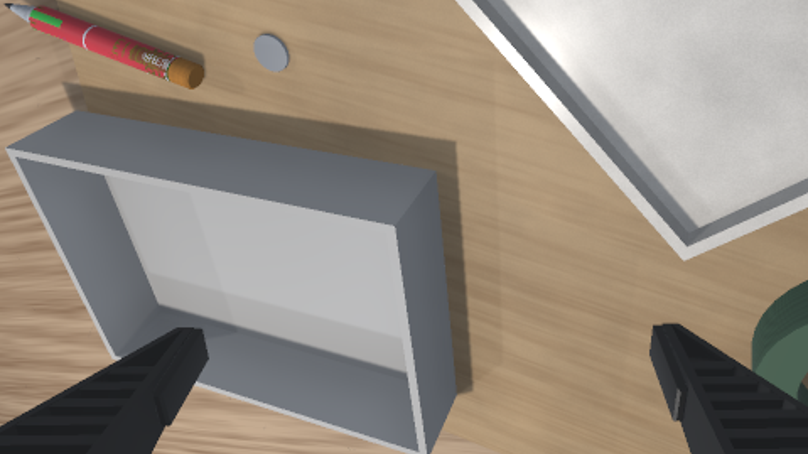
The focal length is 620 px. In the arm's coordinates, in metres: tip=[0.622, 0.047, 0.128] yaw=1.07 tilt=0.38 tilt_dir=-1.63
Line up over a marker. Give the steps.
Marker: pixel (112, 44)
Spot straight below the gripper: (588, 44)
Error right in the picture: about -0.235 m
Error up in the picture: about -0.029 m
Picture right, in the arm's axes = (cos(yaw), sin(yaw)) = (cos(1.07), sin(1.07)) = (0.480, 0.877)
Picture up, in the arm's axes = (-sin(yaw), cos(yaw)) = (-0.877, 0.480)
Move = error right * picture right + error up * picture up = -0.235 * (0.480, 0.877) + (-0.029) * (-0.877, 0.480) = (-0.087, -0.220) m
Target = tip + move = (0.622, 0.047) + (-0.087, -0.220) = (0.535, -0.173) m
Length of the move = sqrt((-0.087)^2 + (-0.220)^2) = 0.237 m
Already lined up (within 0.02 m)? 0.237 >= 0.02, so no
